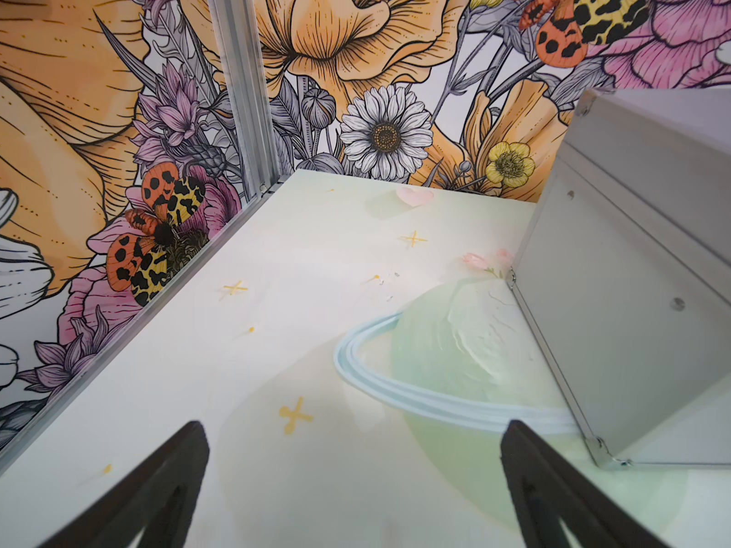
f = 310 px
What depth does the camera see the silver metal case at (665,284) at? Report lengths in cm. 15.6 centimeters
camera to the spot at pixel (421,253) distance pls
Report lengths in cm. 34.5 centimeters
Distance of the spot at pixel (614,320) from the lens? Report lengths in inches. 7.3 inches
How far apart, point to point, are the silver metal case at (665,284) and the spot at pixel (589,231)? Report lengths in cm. 5.5 centimeters
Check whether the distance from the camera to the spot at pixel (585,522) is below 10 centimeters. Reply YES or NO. YES
